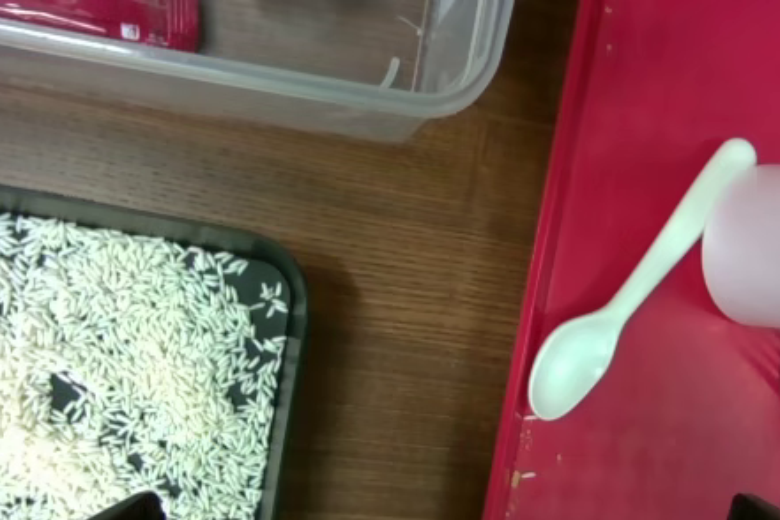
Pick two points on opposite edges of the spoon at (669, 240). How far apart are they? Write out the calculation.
Physical size ≈ 15.8 cm
Edge pixels: (533, 407), (749, 143)
Size in pixels = √((749 − 533)² + (407 − 143)²) = 341 px
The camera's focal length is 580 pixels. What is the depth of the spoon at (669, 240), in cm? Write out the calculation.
Depth = focal length × physical size / size in pixels = 580 × 15.8 / 341 = 26.9 cm
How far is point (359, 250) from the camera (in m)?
0.249
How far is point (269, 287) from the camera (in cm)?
23.9
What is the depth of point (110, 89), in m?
0.221
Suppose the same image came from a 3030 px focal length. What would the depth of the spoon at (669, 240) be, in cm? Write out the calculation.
Depth = focal length × physical size / size in pixels = 3030 × 15.8 / 341 = 140.4 cm
